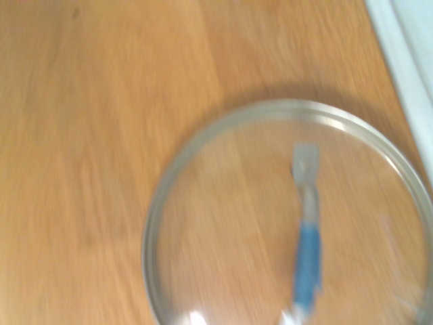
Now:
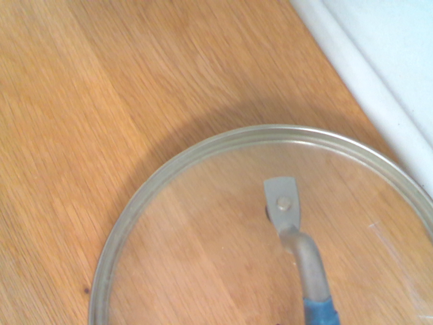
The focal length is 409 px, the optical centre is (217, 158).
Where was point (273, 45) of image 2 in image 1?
[342, 39]
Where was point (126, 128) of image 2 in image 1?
[210, 78]
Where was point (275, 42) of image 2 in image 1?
[345, 36]
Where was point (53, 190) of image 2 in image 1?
[148, 112]
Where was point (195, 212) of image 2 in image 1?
[246, 153]
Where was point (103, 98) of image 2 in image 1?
[199, 52]
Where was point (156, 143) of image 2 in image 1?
[230, 95]
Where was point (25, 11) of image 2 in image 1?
out of view
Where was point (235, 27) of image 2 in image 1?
[315, 17]
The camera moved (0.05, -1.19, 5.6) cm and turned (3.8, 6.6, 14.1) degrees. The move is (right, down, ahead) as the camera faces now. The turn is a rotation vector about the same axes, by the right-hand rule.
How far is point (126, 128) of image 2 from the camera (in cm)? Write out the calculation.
In image 1: (210, 78)
Lens distortion: small
With the camera's turn undone = (210, 78) rotated by (-3.8, -6.6, -14.1) degrees = (147, 115)
Disparity in x = 147 - 126 = 21 px
Pixels from centre = 147 - 217 = -70 px
Depth = (focal length * move right - pixels from centre * move ahead) / disparity = (409 * 0.05 - (-70) * 5.6) / 21 = (20.45 - (-392)) / 21 = 412.45 / 21 = 19.6 cm
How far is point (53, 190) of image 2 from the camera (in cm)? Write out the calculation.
In image 1: (148, 112)
Lens distortion: small
With the camera's turn undone = (148, 112) rotated by (-3.8, -6.6, -14.1) degrees = (93, 163)
Disparity in x = 93 - 53 = 40 px
Pixels from centre = 93 - 217 = -124 px
Depth = (focal length * move right - pixels from centre * move ahead) / disparity = (409 * 0.05 - (-124) * 5.6) / 40 = (20.45 - (-694.4)) / 40 = 714.85 / 40 = 17.9 cm
